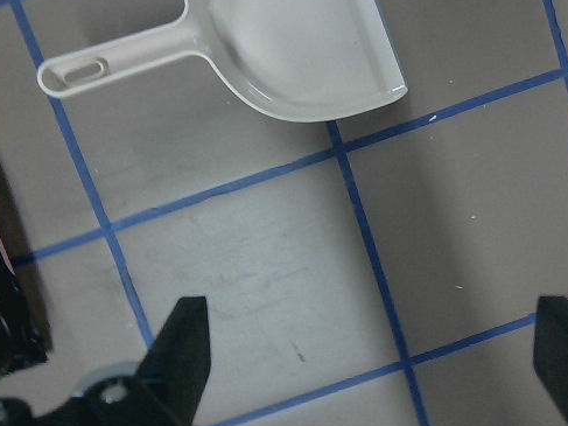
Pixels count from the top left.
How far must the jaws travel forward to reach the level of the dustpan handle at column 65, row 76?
11.0 inches
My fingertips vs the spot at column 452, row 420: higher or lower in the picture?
higher
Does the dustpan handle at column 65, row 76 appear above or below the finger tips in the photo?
above
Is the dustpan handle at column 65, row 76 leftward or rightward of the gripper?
left
